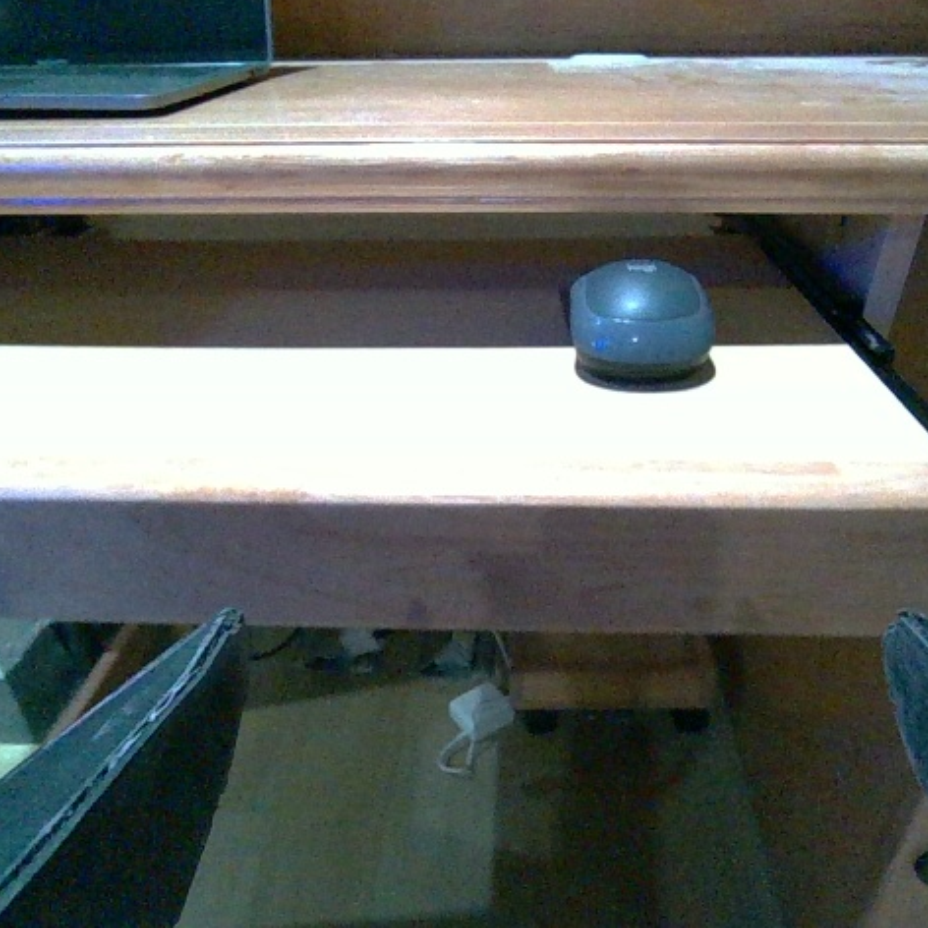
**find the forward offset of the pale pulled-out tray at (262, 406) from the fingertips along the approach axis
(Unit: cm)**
approximately 18.7 centimeters

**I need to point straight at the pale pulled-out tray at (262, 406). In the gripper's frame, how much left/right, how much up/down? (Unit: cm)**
left 9.5 centimeters, down 5.7 centimeters

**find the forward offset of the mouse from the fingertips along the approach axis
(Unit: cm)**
approximately 20.1 centimeters

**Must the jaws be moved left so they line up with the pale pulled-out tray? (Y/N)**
Y

